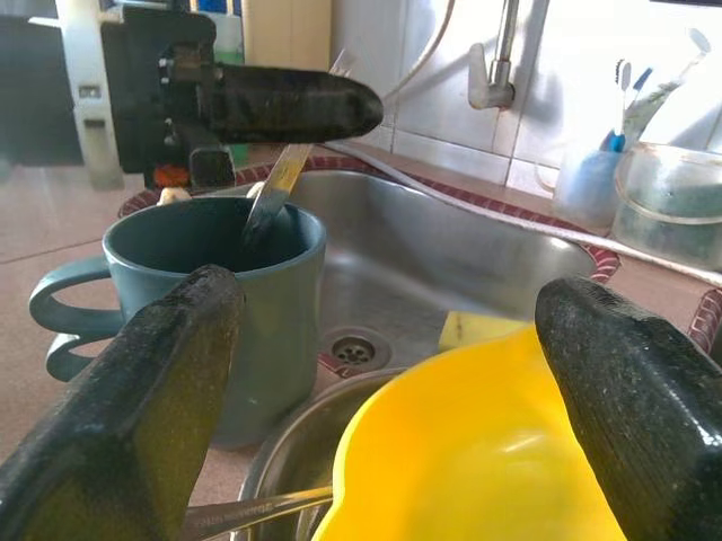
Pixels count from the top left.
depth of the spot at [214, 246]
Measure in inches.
8.5
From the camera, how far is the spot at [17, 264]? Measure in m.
0.330
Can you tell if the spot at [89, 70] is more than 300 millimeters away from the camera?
No.
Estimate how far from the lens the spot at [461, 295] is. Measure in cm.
57.0
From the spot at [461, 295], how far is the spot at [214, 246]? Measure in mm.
407
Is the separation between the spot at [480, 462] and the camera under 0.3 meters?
Yes.
